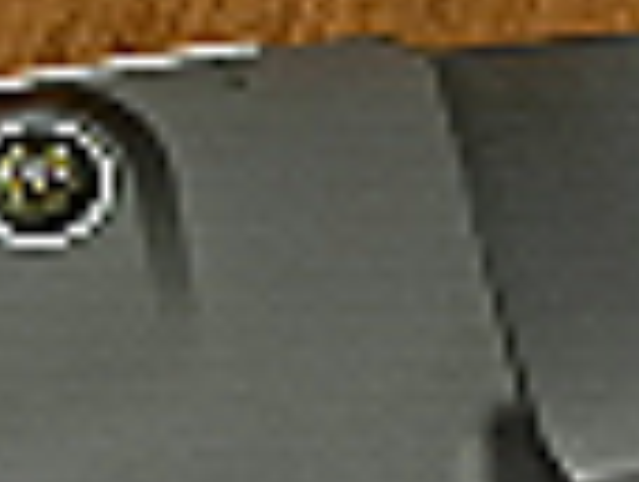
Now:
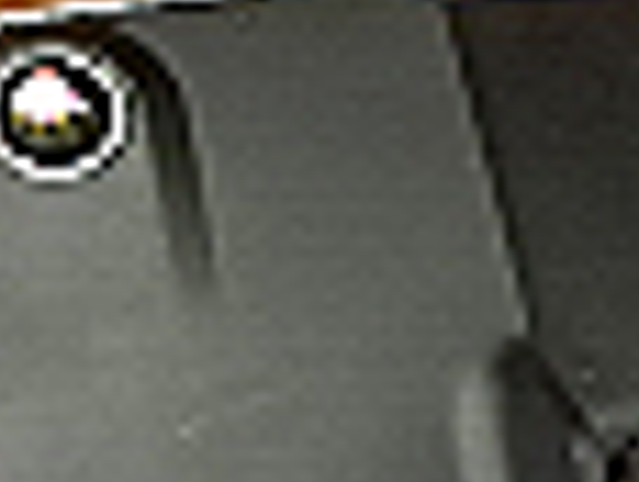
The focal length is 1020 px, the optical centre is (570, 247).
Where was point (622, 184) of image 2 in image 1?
[611, 242]
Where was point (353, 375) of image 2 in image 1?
[340, 443]
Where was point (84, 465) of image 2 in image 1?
out of view
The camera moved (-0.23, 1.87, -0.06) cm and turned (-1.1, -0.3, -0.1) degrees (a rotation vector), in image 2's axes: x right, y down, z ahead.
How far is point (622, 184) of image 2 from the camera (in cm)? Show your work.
Same point in image 1: (611, 242)
Lens distortion: small
Corrected for the turn = (611, 242) rotated by (1.1, 0.3, 0.1) degrees = (616, 222)
Parallax in y = 222 − 184 = 38 px
Pixels from centre = 222 − 247 = -25 px
Depth = (focal length × move down − pixels from centre × move ahead) / parallax = (1020 × 1.87 − (-25) × (-0.06)) / 38 = (1907.4 − 1.5) / 38 = 1905.9 / 38 = 50.2 cm
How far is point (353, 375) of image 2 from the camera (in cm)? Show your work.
Same point in image 1: (340, 443)
Lens distortion: small
Corrected for the turn = (340, 443) rotated by (1.1, 0.3, 0.1) degrees = (346, 422)
Parallax in y = 422 − 375 = 47 px
Pixels from centre = 422 − 247 = 175 px
Depth = (focal length × move down − pixels from centre × move ahead) / parallax = (1020 × 1.87 − 175 × (-0.06)) / 47 = (1907.4 − (-10.5)) / 47 = 1917.9 / 47 = 40.8 cm
